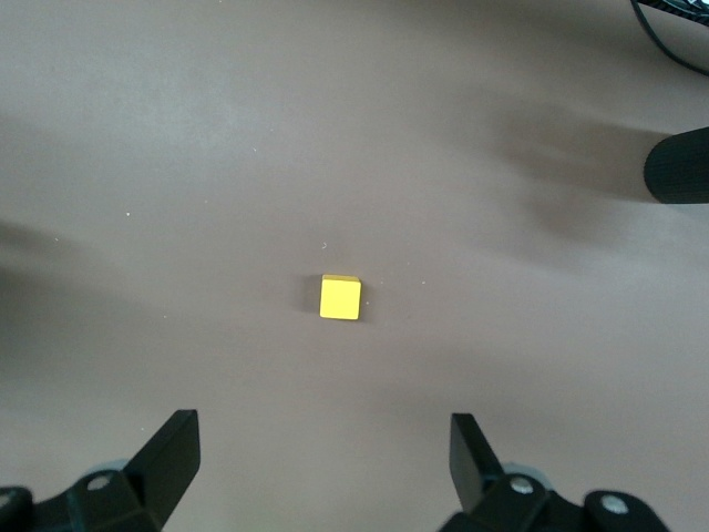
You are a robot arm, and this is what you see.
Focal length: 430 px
* **the yellow block near <340, 293> measured width:** 4.8 cm
